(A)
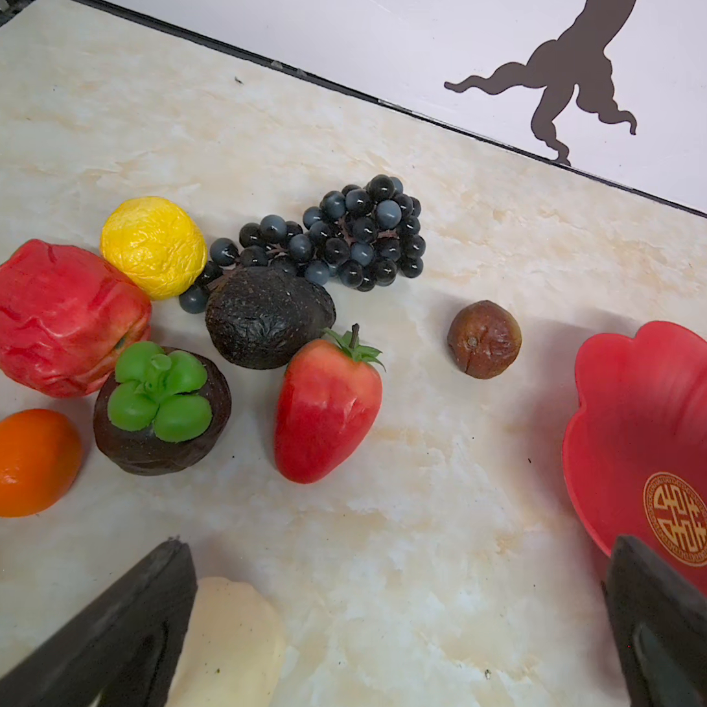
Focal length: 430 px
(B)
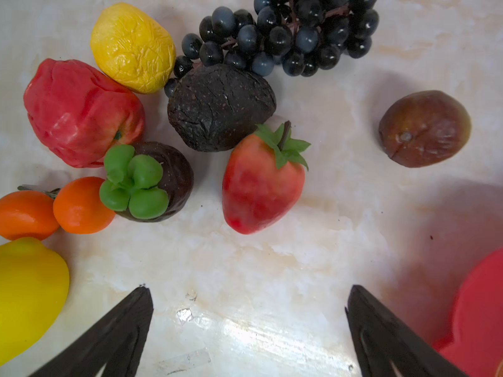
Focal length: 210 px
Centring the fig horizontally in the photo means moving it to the left.
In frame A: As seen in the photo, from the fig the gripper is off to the left.
